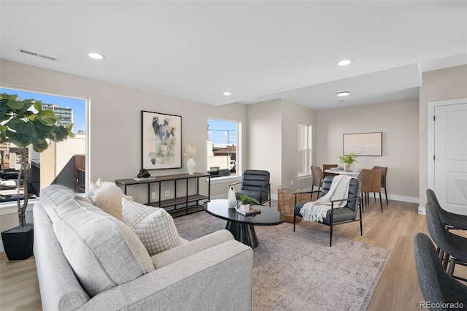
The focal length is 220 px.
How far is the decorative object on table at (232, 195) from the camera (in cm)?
299.8
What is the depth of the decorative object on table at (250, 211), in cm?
273.0
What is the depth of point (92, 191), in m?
2.271
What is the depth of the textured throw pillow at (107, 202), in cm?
194.6
